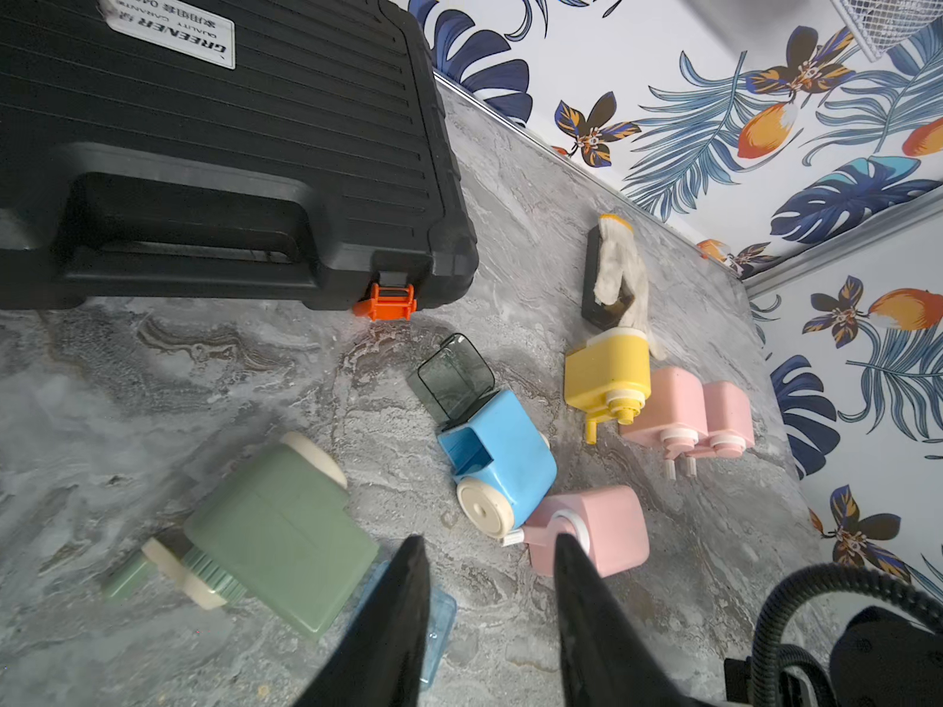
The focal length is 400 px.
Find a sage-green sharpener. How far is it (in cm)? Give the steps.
Location: (279, 541)
Opposite edges: (201, 506), (307, 636)
Apparent span = sqrt((307 - 201)^2 + (636 - 506)^2) = 168 px
Physical span ≈ 7.8 cm
Depth = focal length * physical span / apparent span = 400 * 7.8 / 168 = 18.6 cm
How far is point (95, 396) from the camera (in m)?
0.22
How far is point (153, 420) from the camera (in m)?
0.23
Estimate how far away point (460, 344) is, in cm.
36.6
